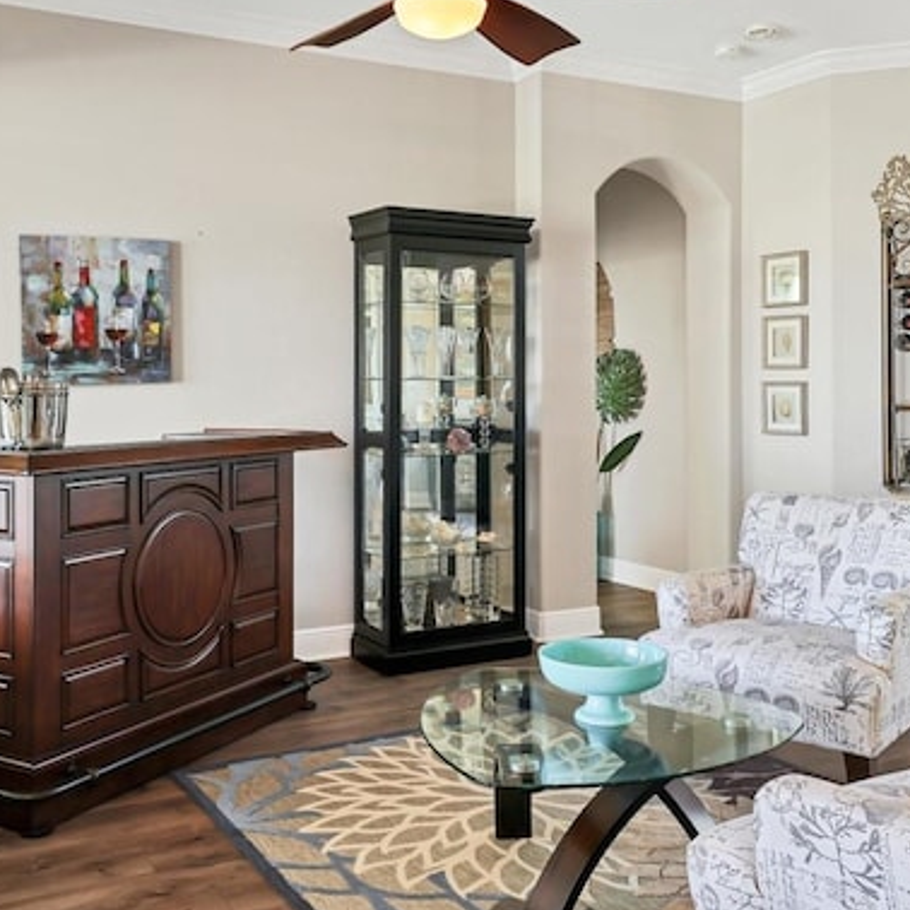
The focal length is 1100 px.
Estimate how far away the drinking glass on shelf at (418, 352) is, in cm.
503.1
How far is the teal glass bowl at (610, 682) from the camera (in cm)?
265.0
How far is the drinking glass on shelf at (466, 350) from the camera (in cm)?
516.4
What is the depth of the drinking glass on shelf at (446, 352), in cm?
511.3
